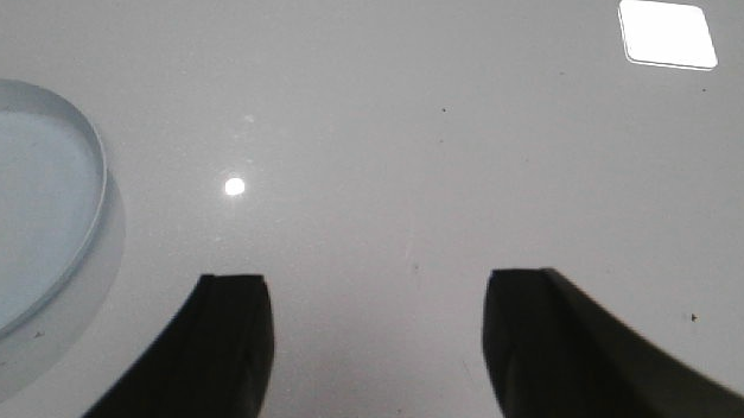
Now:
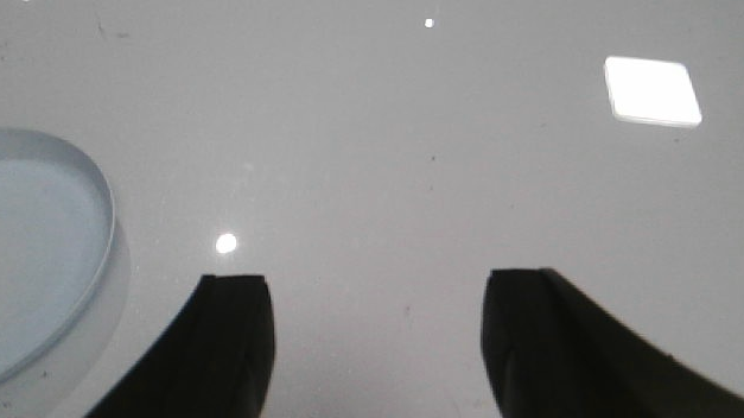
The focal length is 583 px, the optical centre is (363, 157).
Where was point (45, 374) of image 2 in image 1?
[41, 332]
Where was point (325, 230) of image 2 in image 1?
[328, 183]
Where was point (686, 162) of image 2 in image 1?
[703, 109]
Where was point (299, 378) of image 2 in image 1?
[303, 333]
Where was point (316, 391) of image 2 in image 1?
[321, 346]
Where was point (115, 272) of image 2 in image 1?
[110, 228]
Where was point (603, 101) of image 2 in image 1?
[617, 46]
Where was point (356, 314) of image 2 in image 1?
[361, 268]
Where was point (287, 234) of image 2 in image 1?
[288, 187]
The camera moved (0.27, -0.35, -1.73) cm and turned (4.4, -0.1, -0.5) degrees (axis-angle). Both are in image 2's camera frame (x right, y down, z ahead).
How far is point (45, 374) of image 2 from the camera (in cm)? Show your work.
In image 1: (41, 332)
Lens distortion: small
Without the rotation = (41, 332) rotated by (-4.4, 0.1, 0.5) degrees = (32, 379)
Disparity in x = 32 − 45 = -13 px
Pixels from centre = 32 − 363 = -331 px
Depth = (focal length × move right − pixels from centre × move ahead) ÷ disparity = (583 × 0.27 − (-331) × (-1.73)) ÷ (-13) = (157.41 − 572.63) ÷ (-13) = -415.22 ÷ (-13) = 31.9 cm
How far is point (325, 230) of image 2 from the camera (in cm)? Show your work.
In image 1: (328, 183)
Lens distortion: small
Without the rotation = (328, 183) rotated by (-4.4, 0.1, 0.5) degrees = (328, 228)
Disparity in x = 328 − 325 = 3 px, too small to triangulate
Depth ≈ 37.8 cm
